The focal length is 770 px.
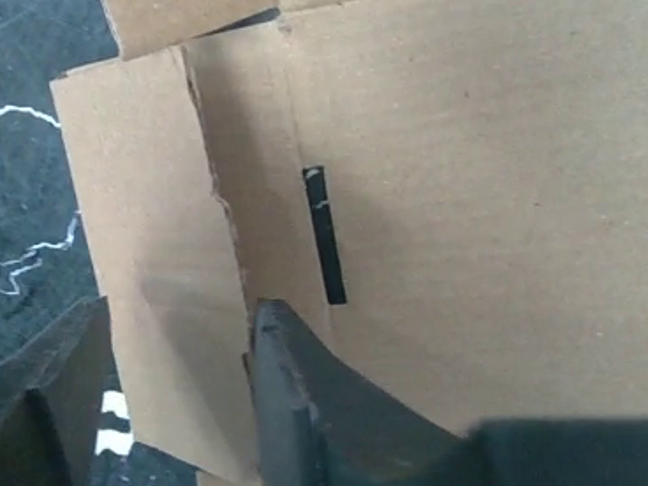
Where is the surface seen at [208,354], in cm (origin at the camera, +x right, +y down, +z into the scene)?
(-2.4, 2.3, 15.6)

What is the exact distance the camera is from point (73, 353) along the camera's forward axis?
0.359ft

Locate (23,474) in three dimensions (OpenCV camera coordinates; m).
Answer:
(-0.034, 0.026, 0.083)

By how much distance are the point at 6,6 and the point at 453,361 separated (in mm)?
126

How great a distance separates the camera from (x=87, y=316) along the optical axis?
129mm

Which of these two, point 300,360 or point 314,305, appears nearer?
point 300,360

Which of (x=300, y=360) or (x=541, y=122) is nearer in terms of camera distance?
(x=300, y=360)

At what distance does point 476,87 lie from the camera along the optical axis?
5.76 inches

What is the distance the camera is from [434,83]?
0.15 m

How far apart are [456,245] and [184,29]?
0.07 metres

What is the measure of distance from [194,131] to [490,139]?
0.06m

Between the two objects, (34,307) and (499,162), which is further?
(34,307)

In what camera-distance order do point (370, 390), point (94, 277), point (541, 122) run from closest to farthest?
point (370, 390), point (541, 122), point (94, 277)

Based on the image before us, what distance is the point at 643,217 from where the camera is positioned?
14.7 cm

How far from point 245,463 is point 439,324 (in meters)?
0.05

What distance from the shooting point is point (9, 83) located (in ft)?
0.56

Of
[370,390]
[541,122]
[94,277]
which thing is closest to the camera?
[370,390]

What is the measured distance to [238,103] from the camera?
0.15 metres

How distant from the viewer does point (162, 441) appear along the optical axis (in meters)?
0.17

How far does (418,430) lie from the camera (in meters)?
0.08

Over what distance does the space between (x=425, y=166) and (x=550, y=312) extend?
0.122 ft

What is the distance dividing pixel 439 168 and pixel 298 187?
0.092 ft

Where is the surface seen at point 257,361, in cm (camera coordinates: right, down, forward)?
(-1.3, 2.2, 14.3)
